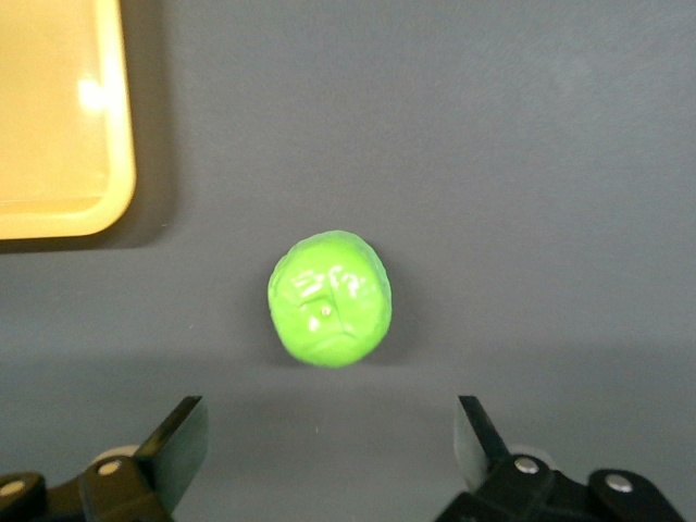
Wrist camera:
Question: How much extra depth does the tray at [65, 207] have over the apple at [330, 297] (mm)? Digits only.
Answer: 54

Question: how far apart the tray at [65, 207] and the apple at [330, 297]
Answer in mm. Digits only.
Answer: 188

Question: How far away does the spot at pixel [603, 188] sit from the point where this was shot (mm)? Digits only.
Answer: 269

Question: What's the distance from my viewpoint to the spot at pixel [315, 468] (mm)? Digits only.
Answer: 293

Question: Camera-to-spot at pixel [345, 457] range (mm)? Digits only.
Answer: 292

Question: I'd like the distance from the camera to the spot at pixel [53, 394]. Answer in mm. Digits only.
Answer: 291

Question: In this photo, does the spot at pixel [408, 420] lie less than 200 mm from the point the shot was taken from? (Y/N)
Answer: N

